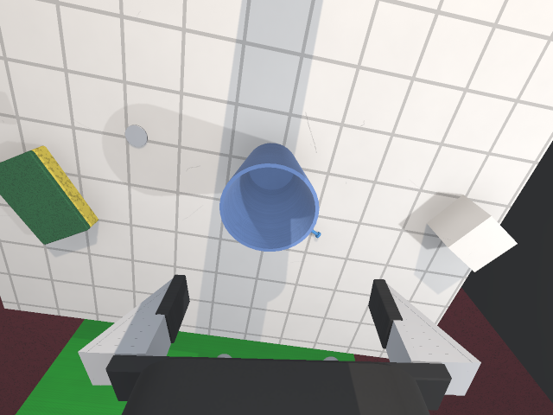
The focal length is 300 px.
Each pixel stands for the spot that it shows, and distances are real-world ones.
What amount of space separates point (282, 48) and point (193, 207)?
0.195 m

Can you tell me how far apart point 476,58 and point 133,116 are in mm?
337

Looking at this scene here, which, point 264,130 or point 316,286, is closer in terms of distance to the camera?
point 264,130

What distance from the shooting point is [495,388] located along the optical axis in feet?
5.844

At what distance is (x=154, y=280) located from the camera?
401 mm

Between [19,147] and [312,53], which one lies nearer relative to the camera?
[312,53]

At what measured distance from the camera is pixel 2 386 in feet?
5.875

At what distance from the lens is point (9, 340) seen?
5.242ft

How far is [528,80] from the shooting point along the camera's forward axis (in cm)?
28.5

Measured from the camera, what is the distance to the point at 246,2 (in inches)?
10.10

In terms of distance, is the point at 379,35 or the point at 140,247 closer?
the point at 379,35

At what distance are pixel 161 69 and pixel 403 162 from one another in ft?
0.873

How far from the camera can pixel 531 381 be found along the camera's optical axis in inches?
68.86

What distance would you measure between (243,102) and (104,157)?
16.5 centimetres

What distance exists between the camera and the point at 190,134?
1.016ft

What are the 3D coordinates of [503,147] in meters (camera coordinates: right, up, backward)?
(0.242, 0.064, -0.315)

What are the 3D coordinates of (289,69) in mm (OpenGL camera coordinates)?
(13, 131, -281)
